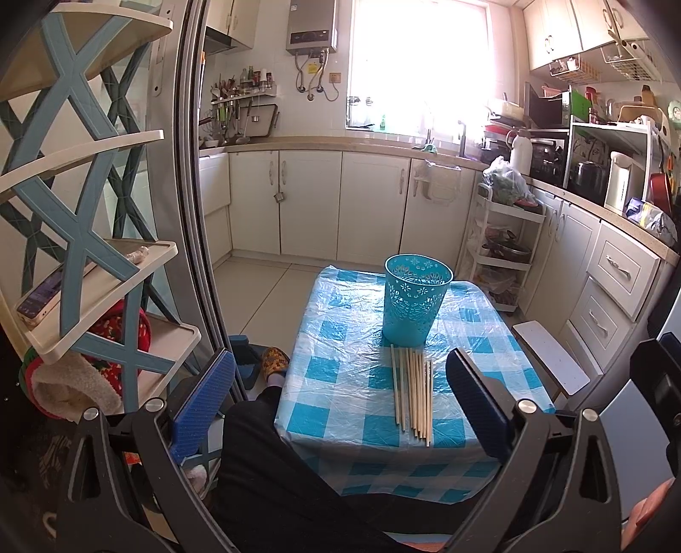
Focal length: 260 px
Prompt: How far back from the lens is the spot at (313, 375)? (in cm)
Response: About 43.8 cm.

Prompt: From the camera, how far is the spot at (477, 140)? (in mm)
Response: It's roughly 1581 mm from the lens.

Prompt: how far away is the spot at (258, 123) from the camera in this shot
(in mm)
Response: That's 1654 mm.

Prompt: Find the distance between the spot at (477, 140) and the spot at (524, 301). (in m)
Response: About 1.234 m, straight-line.

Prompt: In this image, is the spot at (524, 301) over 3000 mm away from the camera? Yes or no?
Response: no

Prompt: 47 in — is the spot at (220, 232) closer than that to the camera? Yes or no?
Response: no

